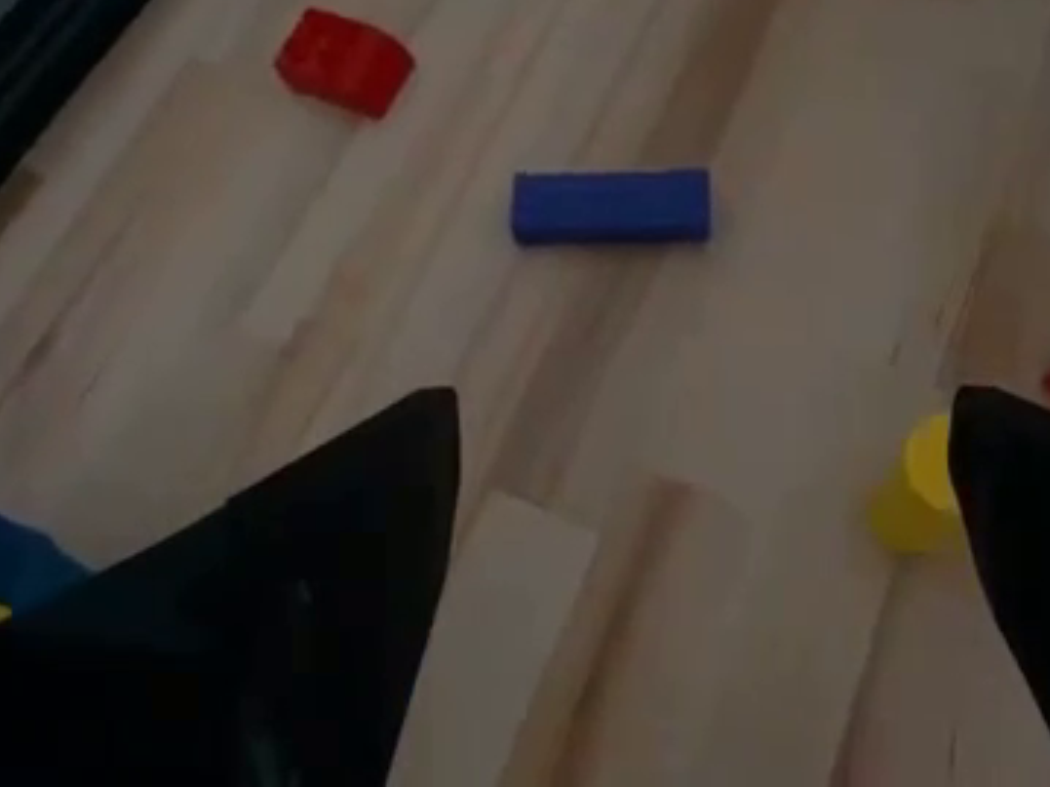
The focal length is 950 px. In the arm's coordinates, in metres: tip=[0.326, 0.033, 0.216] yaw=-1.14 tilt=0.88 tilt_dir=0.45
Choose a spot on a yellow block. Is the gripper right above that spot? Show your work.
Yellow block: pixel (916, 498)
Spot straight below the gripper: (684, 682)
Gap right in the image ≈ 0.066 m
Gap up in the image ≈ 0.040 m
Image right, in the arm's axes = (cos(yaw), sin(yaw)) = (cos(-1.14), sin(-1.14)) = (0.418, -0.909)
Image up, in the arm's axes = (-sin(yaw), cos(yaw)) = (0.909, 0.418)
Move = gap right × image right + gap up × image up = 0.066 × (0.418, -0.909) + 0.040 × (0.909, 0.418) = (0.064, -0.043) m
New position = tip + move = (0.326, 0.033) + (0.064, -0.043) = (0.390, -0.010) m
Length of the move = √(0.064² + (-0.043)²) = 0.077 m
Lined up (within 0.02 m)? 0.077 ≥ 0.02, so no
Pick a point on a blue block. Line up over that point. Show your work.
Blue block: pixel (571, 206)
Spot straight below the gripper: (684, 682)
Gap right in the image ≈ -0.038 m
Gap up in the image ≈ 0.164 m
Image right, in the arm's axes = (cos(yaw), sin(yaw)) = (cos(-1.14), sin(-1.14)) = (0.418, -0.909)
Image up, in the arm's axes = (-sin(yaw), cos(yaw)) = (0.909, 0.418)
Move = gap right × image right + gap up × image up = -0.038 × (0.418, -0.909) + 0.164 × (0.909, 0.418) = (0.133, 0.103) m
New position = tip + move = (0.326, 0.033) + (0.133, 0.103) = (0.459, 0.136) m
Length of the move = √(0.133² + 0.103²) = 0.168 m
Lined up to begin with (within 0.02 m)? 0.168 ≥ 0.02, so no
